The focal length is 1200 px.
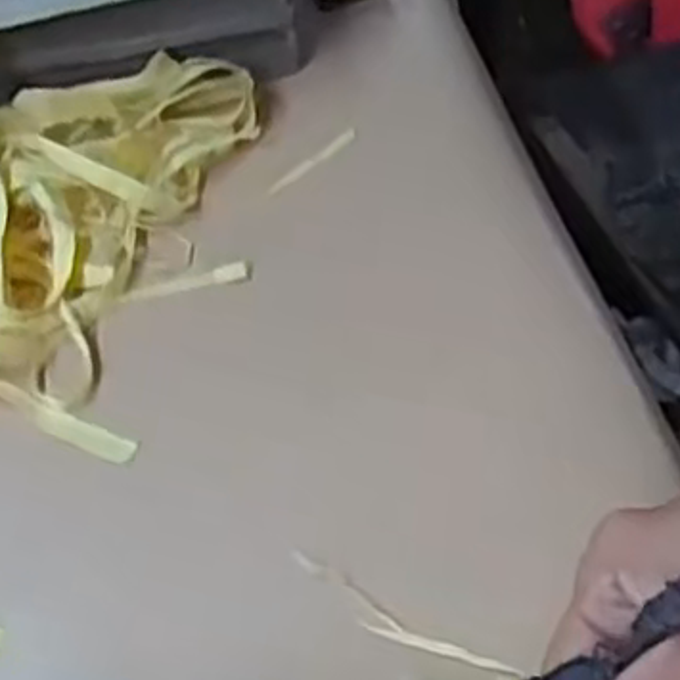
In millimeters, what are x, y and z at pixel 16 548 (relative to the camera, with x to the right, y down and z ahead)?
(-97, 62, 376)

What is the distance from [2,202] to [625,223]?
13.45 inches

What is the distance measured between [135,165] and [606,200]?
0.301 m

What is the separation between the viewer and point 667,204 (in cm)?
64.8

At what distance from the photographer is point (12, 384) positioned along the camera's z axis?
0.425m

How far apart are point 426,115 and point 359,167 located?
37 millimetres

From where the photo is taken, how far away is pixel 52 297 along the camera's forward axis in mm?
437

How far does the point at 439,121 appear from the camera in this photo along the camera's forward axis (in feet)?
1.577

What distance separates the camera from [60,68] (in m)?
0.497

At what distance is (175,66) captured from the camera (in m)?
0.489

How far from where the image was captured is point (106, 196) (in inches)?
17.70

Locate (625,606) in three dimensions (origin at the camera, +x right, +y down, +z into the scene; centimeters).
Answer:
(6.5, 6.0, 27.3)

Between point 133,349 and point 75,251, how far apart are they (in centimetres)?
4.9

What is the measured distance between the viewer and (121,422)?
1.318 ft

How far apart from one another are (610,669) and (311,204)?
25.1 centimetres

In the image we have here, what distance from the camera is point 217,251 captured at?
0.446 m

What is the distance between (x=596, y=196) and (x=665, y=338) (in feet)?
0.354

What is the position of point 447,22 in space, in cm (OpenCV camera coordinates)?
(4.8, -14.4, 53.2)
